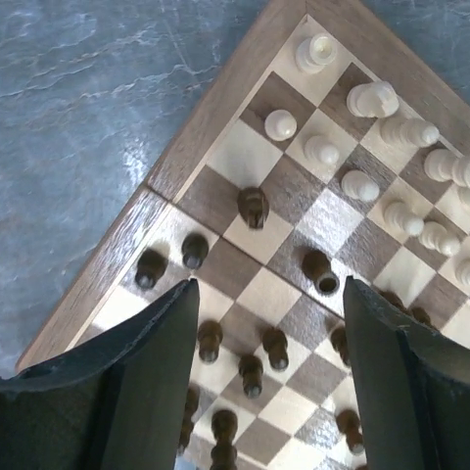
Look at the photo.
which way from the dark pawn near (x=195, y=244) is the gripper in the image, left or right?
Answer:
right
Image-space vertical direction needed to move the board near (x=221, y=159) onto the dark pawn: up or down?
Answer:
down
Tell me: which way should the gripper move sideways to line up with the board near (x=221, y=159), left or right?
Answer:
left
